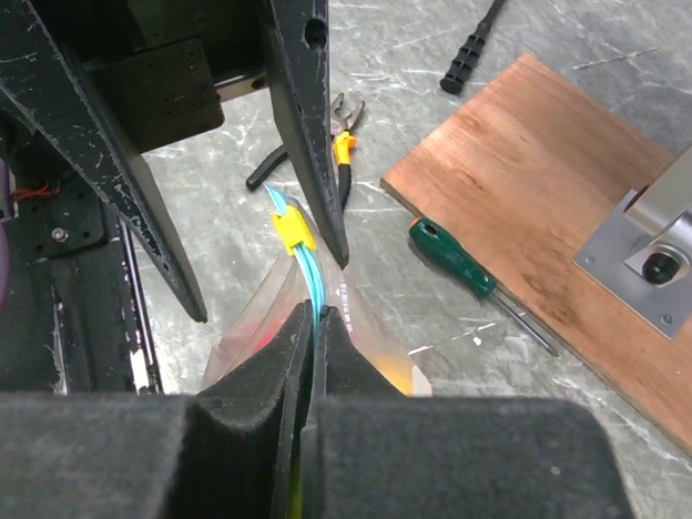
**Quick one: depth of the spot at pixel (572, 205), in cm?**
43.9 centimeters.

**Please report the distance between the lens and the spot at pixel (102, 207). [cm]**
43.1 centimeters.

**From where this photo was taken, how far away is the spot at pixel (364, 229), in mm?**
437 millimeters.

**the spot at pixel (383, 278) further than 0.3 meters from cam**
Yes.

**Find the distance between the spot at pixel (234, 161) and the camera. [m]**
0.458 meters.

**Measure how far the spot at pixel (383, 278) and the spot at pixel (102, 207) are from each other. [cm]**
26.2 centimeters.

